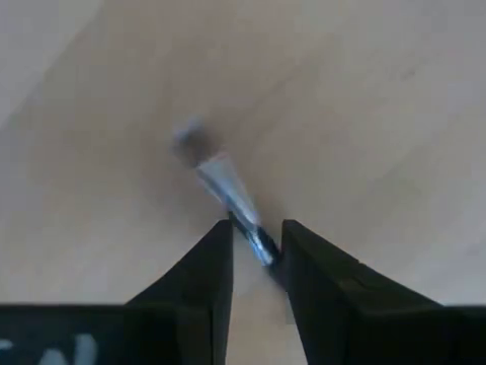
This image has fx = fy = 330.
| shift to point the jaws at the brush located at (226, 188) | Left 9 mm, up 18 mm. |
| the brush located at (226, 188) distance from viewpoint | 102 mm. |
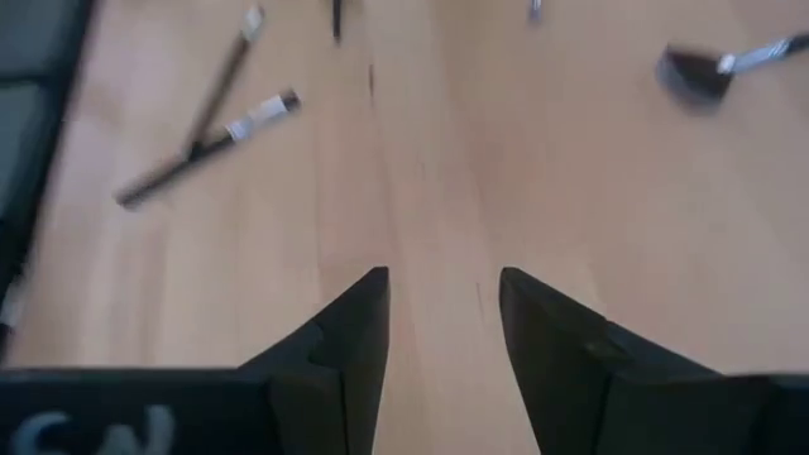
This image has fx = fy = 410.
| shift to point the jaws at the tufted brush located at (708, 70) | Right 178 mm, up 58 mm. |
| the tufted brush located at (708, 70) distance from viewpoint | 253 mm. |
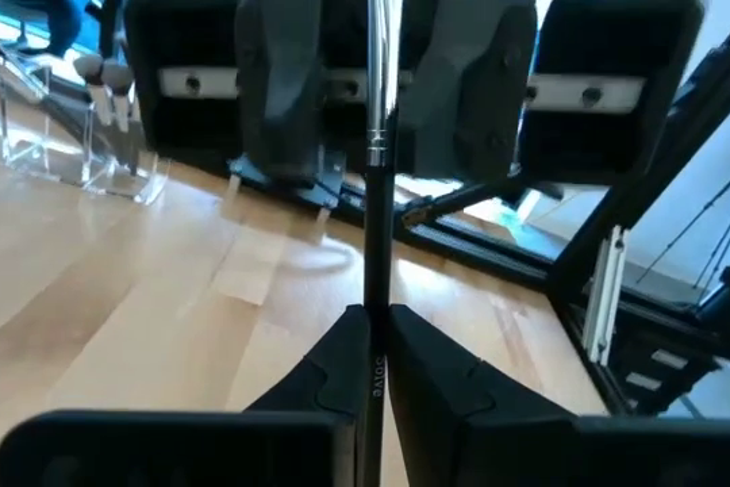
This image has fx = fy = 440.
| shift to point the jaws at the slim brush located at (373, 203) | Right 0 mm, up 32 mm. |
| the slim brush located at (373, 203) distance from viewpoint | 96 mm. |
